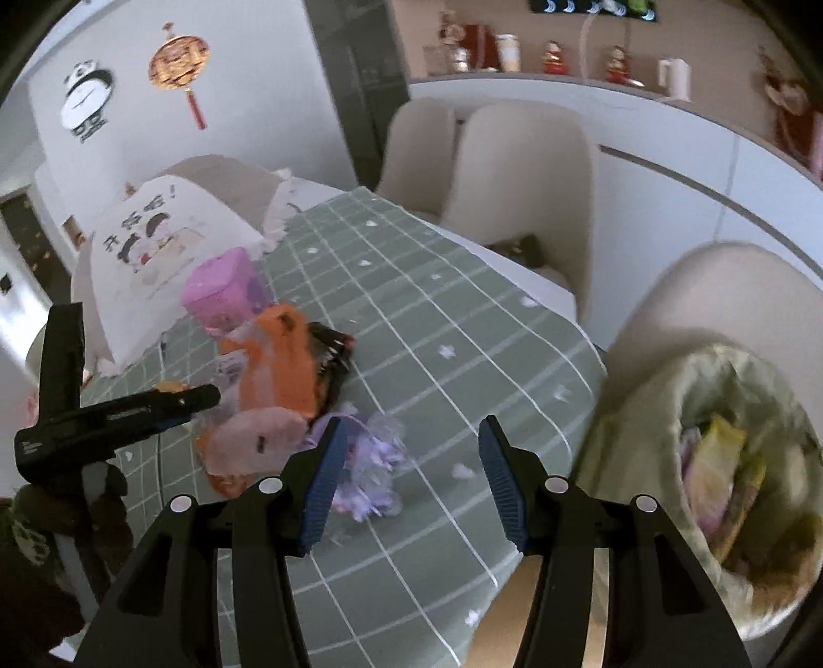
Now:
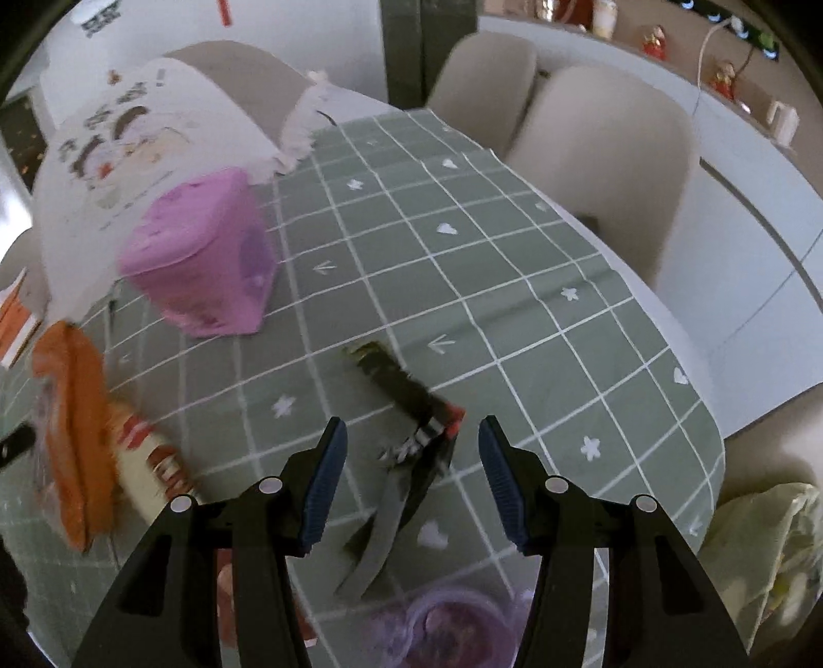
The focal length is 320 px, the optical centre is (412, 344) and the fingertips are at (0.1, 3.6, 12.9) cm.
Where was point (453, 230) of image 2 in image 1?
[369, 263]
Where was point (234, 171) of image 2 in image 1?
[237, 249]
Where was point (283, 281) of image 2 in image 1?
[274, 311]
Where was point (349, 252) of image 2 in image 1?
[309, 288]
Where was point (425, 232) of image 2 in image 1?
[353, 268]
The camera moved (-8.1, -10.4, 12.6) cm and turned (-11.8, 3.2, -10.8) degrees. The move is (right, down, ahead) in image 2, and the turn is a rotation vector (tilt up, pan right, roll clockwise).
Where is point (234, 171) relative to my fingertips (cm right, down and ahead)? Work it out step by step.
In image 1: (237, 249)
Lens distortion: significant, but it mostly cancels in the depth
Corrected for the turn = (237, 249) rotated by (11.8, -3.2, 10.8) degrees = (224, 128)
Disparity in y = 128 - 171 = -43 px
Pixels from centre = 128 - 344 = -216 px
Depth = (focal length × move down - pixels from centre × move ahead) / disparity = (320 × (-10.4) - (-216) × 12.6) / (-43) = (-3328 - (-2721.6)) / (-43) = -606.4 / (-43) = 14.1 cm
Right of the camera ≈ -10.1 cm
Down from the camera ≈ -9.9 cm
From the fingertips = (right, down, depth) - fingertips = (-10.1, -9.9, 14.1) - (0.1, 3.6, 12.9) = (-10.2, -13.5, 1.2) cm
Between the fingers? no
